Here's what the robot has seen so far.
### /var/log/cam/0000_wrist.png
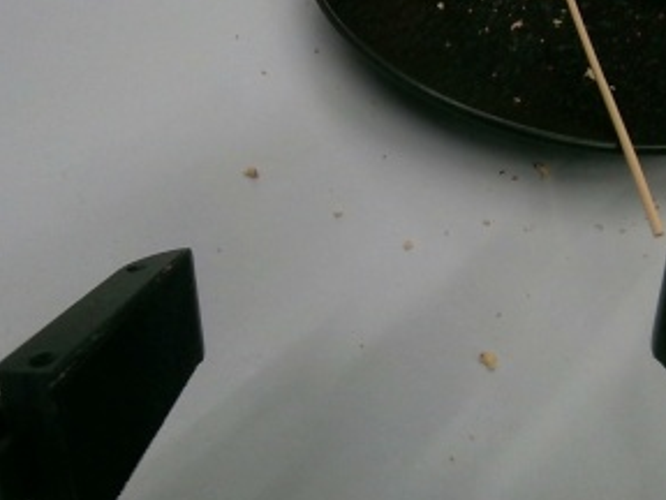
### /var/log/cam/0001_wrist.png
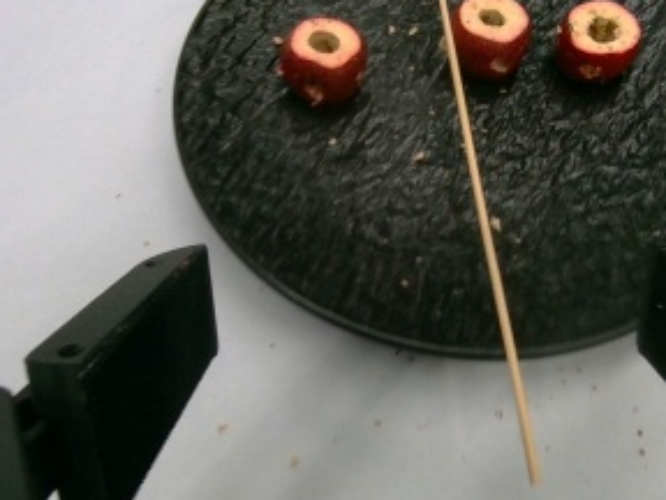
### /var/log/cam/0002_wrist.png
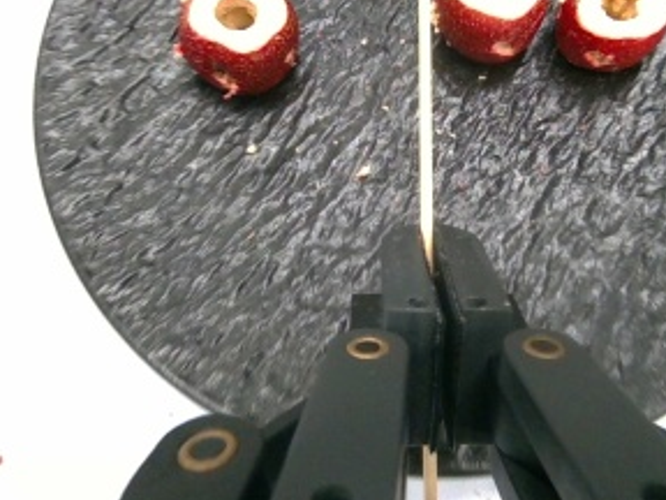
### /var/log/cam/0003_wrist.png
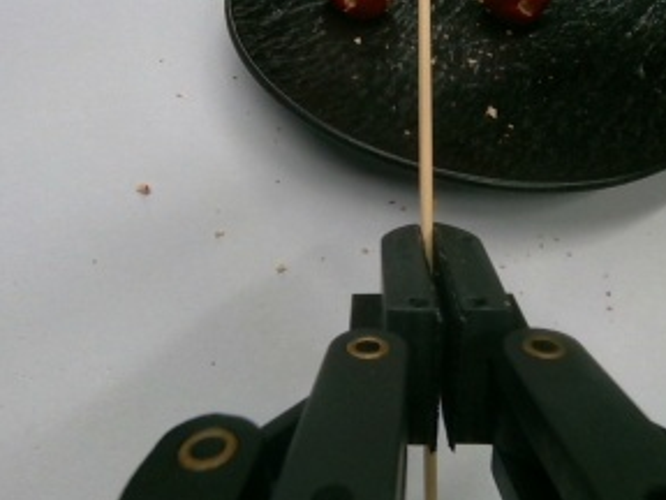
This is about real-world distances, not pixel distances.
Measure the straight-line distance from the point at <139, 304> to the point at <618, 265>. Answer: 15.1 centimetres
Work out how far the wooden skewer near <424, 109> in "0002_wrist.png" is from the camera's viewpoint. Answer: 13.9 centimetres
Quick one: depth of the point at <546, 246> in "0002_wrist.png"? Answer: 12.8 centimetres
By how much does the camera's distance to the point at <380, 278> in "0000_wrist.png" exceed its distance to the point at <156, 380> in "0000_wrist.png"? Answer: 6.6 centimetres
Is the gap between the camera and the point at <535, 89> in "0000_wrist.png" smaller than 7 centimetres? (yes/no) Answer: no
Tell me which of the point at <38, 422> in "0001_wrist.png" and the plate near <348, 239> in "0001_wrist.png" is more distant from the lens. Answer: the plate near <348, 239> in "0001_wrist.png"
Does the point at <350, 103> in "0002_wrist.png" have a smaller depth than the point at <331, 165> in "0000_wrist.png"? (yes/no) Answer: yes
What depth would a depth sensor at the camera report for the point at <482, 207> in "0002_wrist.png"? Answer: 13.3 centimetres
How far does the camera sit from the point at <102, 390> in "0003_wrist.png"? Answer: 13.7 centimetres
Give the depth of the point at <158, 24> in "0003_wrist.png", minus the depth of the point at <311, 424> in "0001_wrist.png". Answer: 7.1 centimetres
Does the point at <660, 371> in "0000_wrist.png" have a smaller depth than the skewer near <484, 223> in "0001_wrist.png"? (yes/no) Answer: yes
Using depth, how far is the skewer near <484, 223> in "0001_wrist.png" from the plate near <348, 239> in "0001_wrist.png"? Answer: 4.4 centimetres
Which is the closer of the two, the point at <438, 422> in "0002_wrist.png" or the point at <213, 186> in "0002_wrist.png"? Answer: the point at <438, 422> in "0002_wrist.png"
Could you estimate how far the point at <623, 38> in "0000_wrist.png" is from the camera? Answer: 18.7 centimetres
